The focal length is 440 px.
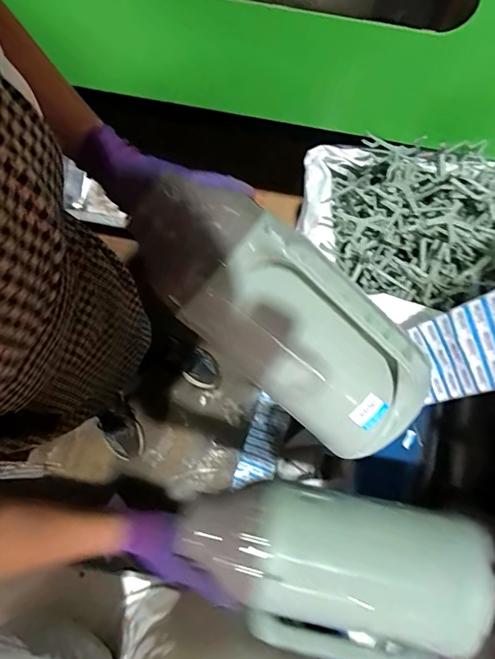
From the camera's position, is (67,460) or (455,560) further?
(67,460)

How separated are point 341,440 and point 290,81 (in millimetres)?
652

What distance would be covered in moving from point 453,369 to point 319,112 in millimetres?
530

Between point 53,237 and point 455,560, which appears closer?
point 53,237

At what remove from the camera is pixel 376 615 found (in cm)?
49.7

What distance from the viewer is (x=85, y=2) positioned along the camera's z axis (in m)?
0.662

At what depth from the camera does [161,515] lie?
56.8cm

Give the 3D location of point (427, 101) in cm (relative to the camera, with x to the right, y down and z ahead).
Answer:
(31.2, -39.7, 75.8)

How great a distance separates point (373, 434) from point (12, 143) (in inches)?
16.25

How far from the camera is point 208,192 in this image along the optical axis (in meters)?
0.453

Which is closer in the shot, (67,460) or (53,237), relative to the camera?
(53,237)

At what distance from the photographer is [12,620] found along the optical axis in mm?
745

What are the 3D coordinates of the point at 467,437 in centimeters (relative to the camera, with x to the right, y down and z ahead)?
(41.6, 20.6, 82.6)

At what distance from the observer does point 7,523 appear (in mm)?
446

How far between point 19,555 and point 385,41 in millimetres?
917

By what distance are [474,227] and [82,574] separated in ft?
3.127

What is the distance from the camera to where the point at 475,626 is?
469 mm

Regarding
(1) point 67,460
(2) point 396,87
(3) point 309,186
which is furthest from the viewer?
(1) point 67,460

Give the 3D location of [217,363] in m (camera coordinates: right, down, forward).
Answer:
(-0.095, 0.107, 1.386)

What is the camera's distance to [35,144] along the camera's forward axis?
0.312 metres

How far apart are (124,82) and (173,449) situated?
0.981m

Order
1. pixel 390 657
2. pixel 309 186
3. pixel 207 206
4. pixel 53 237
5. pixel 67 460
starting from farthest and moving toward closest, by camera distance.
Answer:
pixel 67 460 → pixel 309 186 → pixel 390 657 → pixel 207 206 → pixel 53 237

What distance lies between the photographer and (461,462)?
2.551 ft
